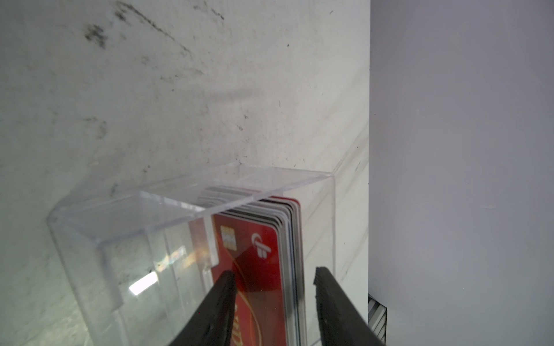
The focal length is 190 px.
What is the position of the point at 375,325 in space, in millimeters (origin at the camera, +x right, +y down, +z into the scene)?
(206, 292, 390)

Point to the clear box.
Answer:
(120, 221)

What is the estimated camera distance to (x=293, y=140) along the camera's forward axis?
0.565 ft

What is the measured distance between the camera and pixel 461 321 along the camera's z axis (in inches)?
12.67

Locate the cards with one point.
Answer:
[257,254]

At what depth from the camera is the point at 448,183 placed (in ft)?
0.91

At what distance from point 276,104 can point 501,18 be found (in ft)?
0.87

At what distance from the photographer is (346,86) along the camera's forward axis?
8.41 inches

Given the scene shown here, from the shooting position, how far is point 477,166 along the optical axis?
251 mm

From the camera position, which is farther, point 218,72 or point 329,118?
point 329,118

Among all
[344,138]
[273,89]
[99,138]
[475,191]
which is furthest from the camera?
[475,191]

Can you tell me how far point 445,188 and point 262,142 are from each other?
29.1 centimetres

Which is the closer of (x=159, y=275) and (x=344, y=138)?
(x=159, y=275)

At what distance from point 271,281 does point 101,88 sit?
11.4 cm

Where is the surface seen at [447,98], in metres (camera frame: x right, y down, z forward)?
(0.226, -0.085, 0.251)

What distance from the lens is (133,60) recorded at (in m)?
0.10

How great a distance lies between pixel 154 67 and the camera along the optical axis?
101 mm

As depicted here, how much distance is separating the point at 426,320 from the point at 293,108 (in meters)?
0.45

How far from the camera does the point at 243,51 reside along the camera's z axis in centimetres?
13.1
